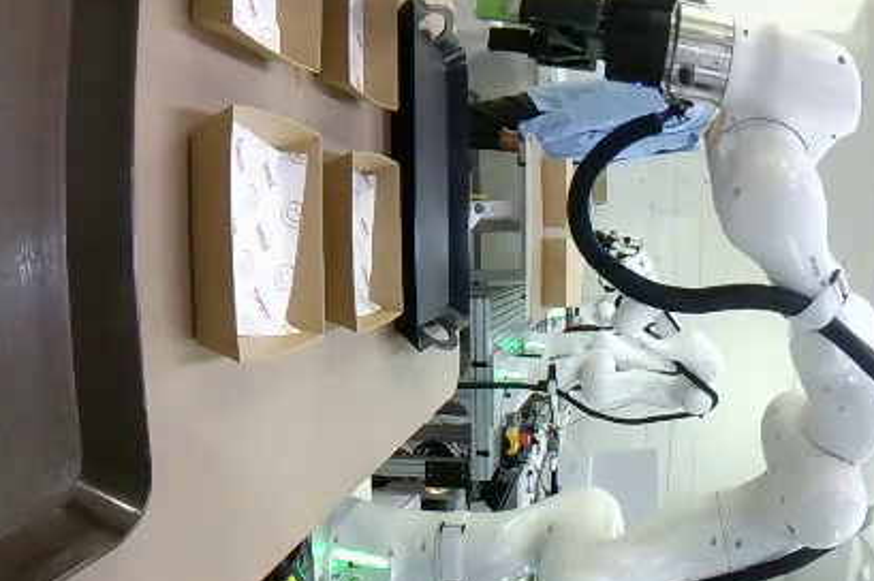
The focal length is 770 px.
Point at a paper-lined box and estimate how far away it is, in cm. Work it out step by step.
Location: (291, 142)
Opposite edges: (255, 109), (259, 359)
Size in the image = sqrt((259 - 255)**2 + (359 - 109)**2) = 250 px
Physical size ~ 15.8 cm
Distance from the camera = focal length * physical size / size in the image = 770 * 15.8 / 250 = 48.7 cm
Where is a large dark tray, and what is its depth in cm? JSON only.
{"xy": [428, 120], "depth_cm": 84.7}
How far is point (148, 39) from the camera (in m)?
0.358
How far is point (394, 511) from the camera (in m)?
1.065
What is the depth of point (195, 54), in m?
0.408
